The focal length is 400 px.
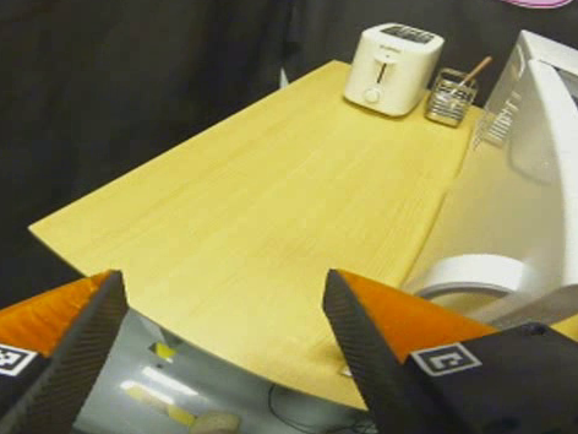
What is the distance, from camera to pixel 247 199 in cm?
42.6

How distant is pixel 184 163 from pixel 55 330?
379 mm

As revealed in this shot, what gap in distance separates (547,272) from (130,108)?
617 millimetres

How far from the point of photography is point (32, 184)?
19.78 inches

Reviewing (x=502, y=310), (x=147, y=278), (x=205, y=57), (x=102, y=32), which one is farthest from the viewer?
(x=205, y=57)

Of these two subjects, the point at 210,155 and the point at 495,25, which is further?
the point at 495,25

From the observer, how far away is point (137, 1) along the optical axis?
0.451 m

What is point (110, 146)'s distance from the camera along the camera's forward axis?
589 millimetres

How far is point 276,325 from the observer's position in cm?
32.0

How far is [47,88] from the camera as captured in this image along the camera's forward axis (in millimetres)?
427

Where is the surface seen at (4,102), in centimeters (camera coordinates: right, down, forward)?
(-36.7, -15.2, 38.6)

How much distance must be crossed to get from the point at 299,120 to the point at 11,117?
0.422m

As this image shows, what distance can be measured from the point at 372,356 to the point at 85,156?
58.7 centimetres

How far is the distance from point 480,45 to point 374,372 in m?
0.807

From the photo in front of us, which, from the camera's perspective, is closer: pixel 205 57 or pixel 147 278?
pixel 147 278

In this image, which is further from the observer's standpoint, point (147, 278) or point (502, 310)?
point (147, 278)

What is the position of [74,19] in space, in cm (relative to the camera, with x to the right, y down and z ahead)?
(-28.0, -28.6, 39.1)

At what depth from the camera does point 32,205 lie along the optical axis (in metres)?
0.526

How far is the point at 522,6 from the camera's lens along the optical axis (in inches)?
22.15

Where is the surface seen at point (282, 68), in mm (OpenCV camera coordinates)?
(-10, -413, 897)

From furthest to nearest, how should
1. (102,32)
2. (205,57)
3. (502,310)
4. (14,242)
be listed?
1. (205,57)
2. (14,242)
3. (102,32)
4. (502,310)

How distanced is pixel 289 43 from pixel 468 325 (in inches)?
35.12

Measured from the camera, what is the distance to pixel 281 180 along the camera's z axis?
46.1 cm
